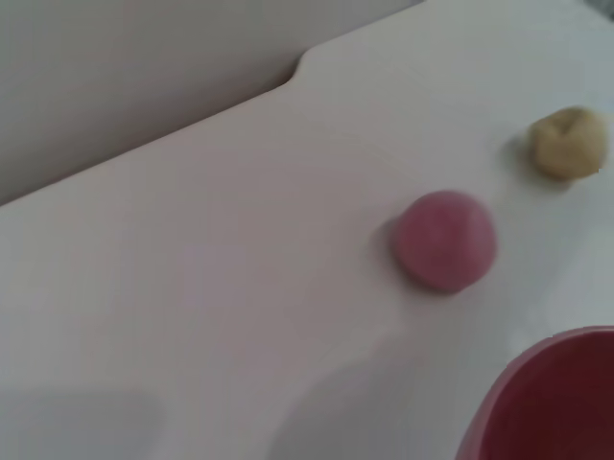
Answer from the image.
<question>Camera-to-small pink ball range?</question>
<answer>roughly 35.3 centimeters</answer>
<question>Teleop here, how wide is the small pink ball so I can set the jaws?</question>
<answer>roughly 6.3 centimeters</answer>
